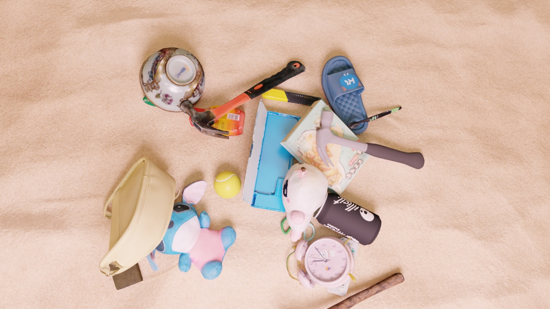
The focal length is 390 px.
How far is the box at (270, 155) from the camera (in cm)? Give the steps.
Edges: (279, 112), (262, 208)
Physical size parallel to the image plane ≈ 23.2 cm
Size in the image = √((279 - 262)² + (208 - 112)²) = 97 px
Distance = focal length · physical size / size in the image = 390 · 23.2 / 97 = 93.3 cm
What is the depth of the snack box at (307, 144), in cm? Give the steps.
Edges: (299, 119), (359, 171)
Physical size parallel to the image plane ≈ 19.2 cm
Size in the image = √((359 - 299)² + (171 - 119)²) = 79 px
Distance = focal length · physical size / size in the image = 390 · 19.2 / 79 = 94.8 cm
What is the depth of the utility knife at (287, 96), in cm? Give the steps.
Edges: (263, 93), (316, 101)
Physical size parallel to the image plane ≈ 13.9 cm
Size in the image = √((316 - 263)² + (101 - 93)²) = 54 px
Distance = focal length · physical size / size in the image = 390 · 13.9 / 54 = 100.4 cm
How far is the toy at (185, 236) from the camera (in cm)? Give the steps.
Edges: (203, 180), (156, 270)
Physical size parallel to the image plane ≈ 23.2 cm
Size in the image = √((203 - 156)² + (270 - 180)²) = 102 px
Distance = focal length · physical size / size in the image = 390 · 23.2 / 102 = 88.7 cm
